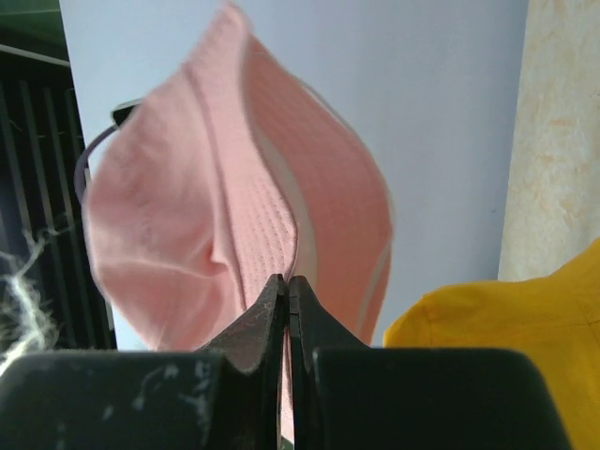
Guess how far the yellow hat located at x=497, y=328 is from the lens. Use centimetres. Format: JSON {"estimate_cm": 20.4}
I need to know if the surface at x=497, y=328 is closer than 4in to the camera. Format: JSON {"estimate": false}
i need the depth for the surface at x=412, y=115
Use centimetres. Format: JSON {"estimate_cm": 73.1}
